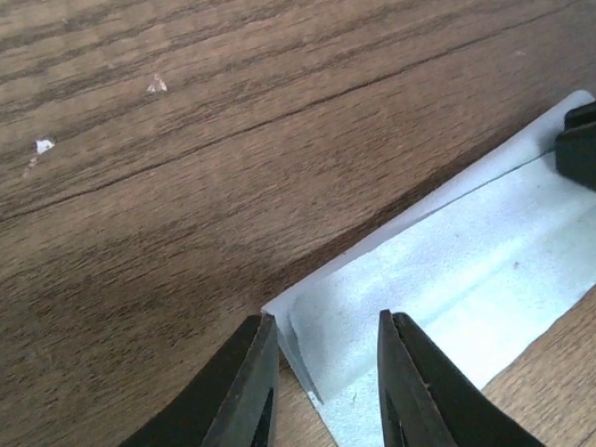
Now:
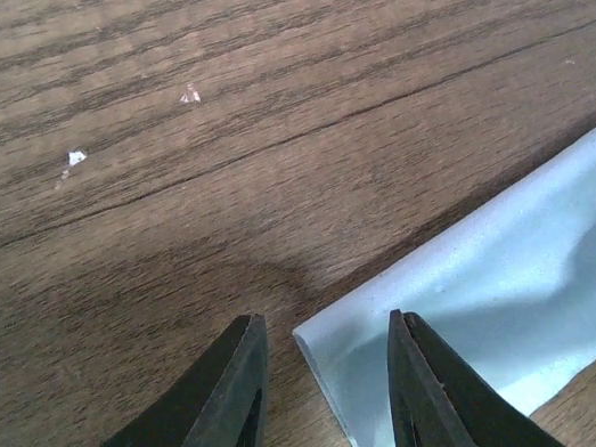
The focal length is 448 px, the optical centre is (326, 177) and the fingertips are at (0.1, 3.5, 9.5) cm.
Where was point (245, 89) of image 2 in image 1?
[211, 79]
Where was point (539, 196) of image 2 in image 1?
[492, 177]
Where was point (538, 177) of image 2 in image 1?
[491, 160]
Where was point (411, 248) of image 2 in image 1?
[374, 227]
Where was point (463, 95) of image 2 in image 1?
[420, 84]
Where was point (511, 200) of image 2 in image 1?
[467, 181]
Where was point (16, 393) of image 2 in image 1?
out of view
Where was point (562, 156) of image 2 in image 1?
[513, 140]
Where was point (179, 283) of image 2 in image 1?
[149, 266]
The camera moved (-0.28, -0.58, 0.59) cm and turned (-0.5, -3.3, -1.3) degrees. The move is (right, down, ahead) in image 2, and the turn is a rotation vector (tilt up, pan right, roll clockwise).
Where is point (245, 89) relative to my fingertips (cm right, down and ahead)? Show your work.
In image 1: (211, 79)
Lens distortion: small
Corrected for the turn = (211, 79) rotated by (0.5, 3.3, 1.3) degrees = (240, 74)
Disparity in y = 74 - 89 = -15 px
Pixels from centre = 74 - 177 = -103 px
Depth = (focal length · move down - pixels from centre · move ahead) / disparity = (448 · (-0.58) - (-103) · 0.59) / (-15) = (-259.84 - (-60.77)) / (-15) = -199.07 / (-15) = 13.3 cm
Right of the camera = (x - centre x) · depth / focal length = (245 - 326) · 13.3 / 448 = -2.4 cm
Down from the camera = (y - centre y) · depth / focal length = (89 - 177) · 13.3 / 448 = -2.6 cm
From the fingertips = (right, down, depth) - fingertips = (-2.4, -2.6, 13.3) - (0.1, 3.5, 9.5) = (-2.5, -6.1, 3.8) cm
Between the fingers? no
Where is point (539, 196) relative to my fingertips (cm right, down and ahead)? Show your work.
In image 1: (492, 177)
Lens distortion: small
Corrected for the turn = (492, 177) rotated by (0.5, 3.3, 1.3) degrees = (522, 177)
Disparity in y = 177 - 196 = -19 px
Pixels from centre = 177 - 177 = 0 px
Depth = (focal length · move down - pixels from centre · move ahead) / disparity = (448 · (-0.58) - 0 · 0.59) / (-19) = (-259.84 - 0) / (-19) = -259.84 / (-19) = 13.7 cm
Right of the camera = (x - centre x) · depth / focal length = (539 - 326) · 13.7 / 448 = 6.5 cm
Down from the camera = (y - centre y) · depth / focal length = (196 - 177) · 13.7 / 448 = 0.6 cm
From the fingertips = (right, down, depth) - fingertips = (6.5, 0.6, 13.7) - (0.1, 3.5, 9.5) = (6.4, -2.9, 4.2) cm
Between the fingers? no
